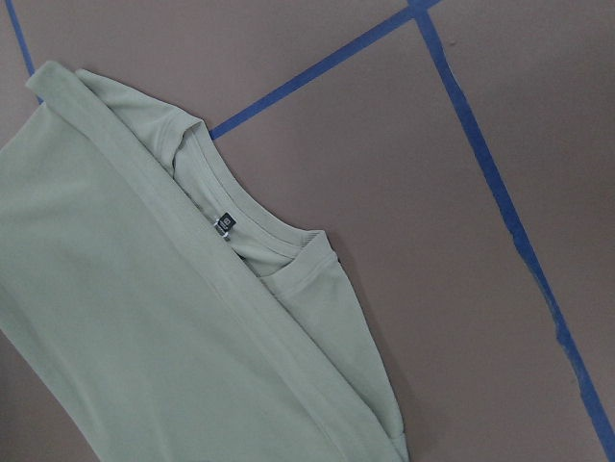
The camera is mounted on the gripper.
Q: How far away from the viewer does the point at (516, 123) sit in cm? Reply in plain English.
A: About 30.7 cm.
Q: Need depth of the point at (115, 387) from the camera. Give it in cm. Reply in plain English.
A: 46.5 cm from the camera.
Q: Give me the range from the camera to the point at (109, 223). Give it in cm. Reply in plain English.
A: I'd estimate 45.8 cm.
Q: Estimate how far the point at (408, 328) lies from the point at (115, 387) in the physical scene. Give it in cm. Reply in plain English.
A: I get 31.8 cm.
